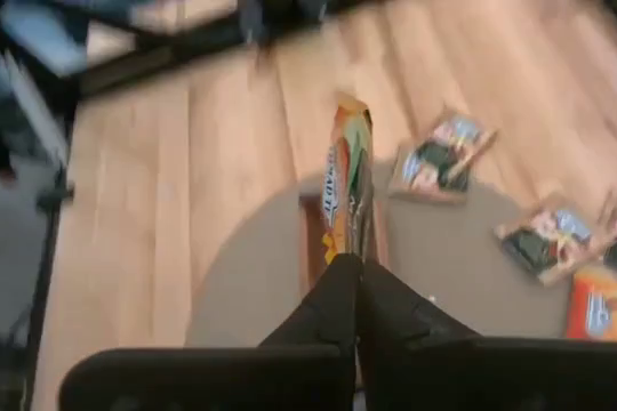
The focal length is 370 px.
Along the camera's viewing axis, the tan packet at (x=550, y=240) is 13 inches out.
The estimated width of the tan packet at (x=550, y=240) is 3 inches.
